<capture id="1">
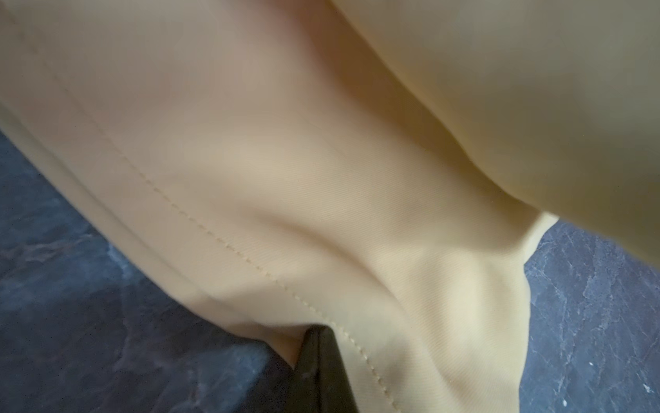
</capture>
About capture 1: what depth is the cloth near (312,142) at Approx. 10.1 cm.
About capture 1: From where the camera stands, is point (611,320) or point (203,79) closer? Point (203,79).
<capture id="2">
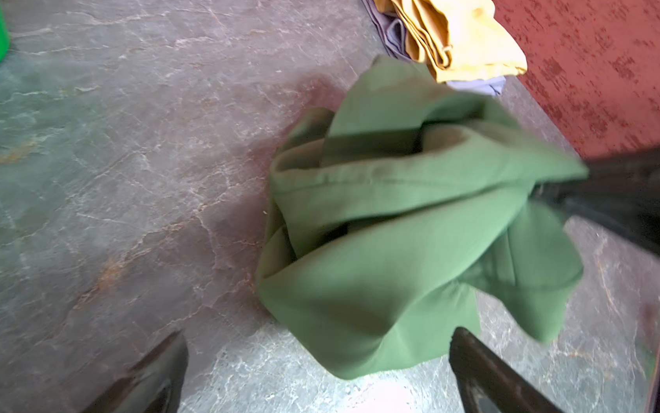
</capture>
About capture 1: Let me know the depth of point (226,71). Approx. 9.4 cm.
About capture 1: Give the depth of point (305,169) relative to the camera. Approx. 10.0 cm.
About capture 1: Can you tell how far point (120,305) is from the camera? Approx. 8.1 cm.
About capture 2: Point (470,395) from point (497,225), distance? Approx. 6.4 cm.
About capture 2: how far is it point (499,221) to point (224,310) Approx. 17.2 cm.
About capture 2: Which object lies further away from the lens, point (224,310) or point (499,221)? Point (224,310).
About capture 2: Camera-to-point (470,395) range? Approx. 8.9 cm.
